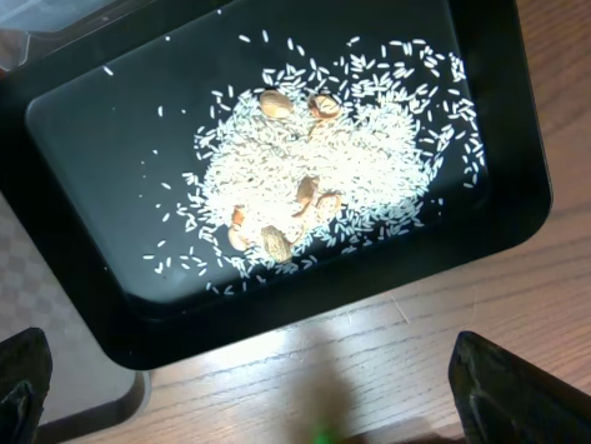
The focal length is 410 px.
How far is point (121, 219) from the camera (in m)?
0.263
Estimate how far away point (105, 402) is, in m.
0.316
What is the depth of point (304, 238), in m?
0.263
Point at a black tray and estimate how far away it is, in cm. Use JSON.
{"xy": [58, 150], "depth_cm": 24.9}
